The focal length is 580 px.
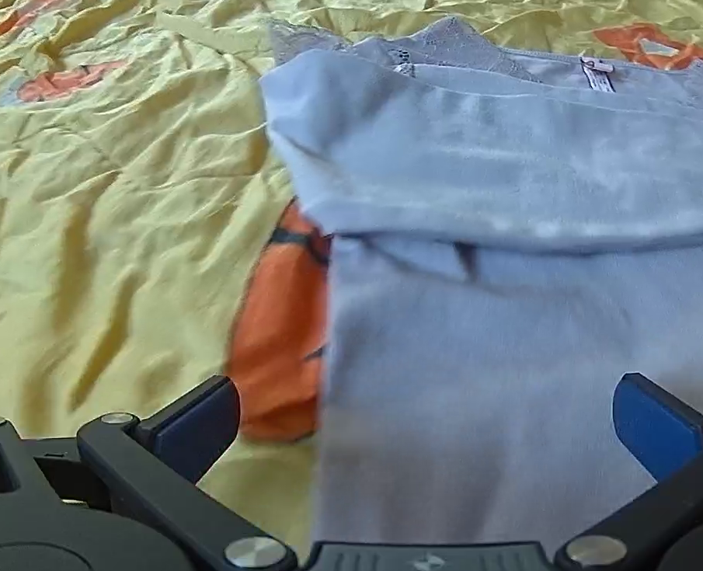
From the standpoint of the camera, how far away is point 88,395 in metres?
0.170

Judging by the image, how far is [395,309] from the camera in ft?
0.611

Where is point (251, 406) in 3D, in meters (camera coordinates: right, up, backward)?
(-0.030, -0.036, -0.169)

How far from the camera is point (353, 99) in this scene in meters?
0.267

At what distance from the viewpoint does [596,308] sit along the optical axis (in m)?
0.188

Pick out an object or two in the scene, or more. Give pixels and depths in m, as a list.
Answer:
- yellow bedspread (46, 189): 0.247 m

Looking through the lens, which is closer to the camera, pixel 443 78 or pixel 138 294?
pixel 138 294

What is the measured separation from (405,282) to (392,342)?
0.024 metres

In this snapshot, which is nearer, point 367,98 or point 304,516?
point 304,516

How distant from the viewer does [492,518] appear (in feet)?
0.459

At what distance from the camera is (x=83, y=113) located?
296 mm

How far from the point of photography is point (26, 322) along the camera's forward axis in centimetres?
19.0

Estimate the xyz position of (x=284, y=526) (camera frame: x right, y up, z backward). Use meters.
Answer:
(-0.019, -0.063, -0.142)

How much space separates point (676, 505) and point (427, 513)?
88mm

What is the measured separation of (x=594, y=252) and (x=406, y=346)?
0.088 metres

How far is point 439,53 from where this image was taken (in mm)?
330

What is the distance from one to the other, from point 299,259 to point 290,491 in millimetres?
88

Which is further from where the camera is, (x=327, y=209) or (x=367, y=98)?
(x=367, y=98)
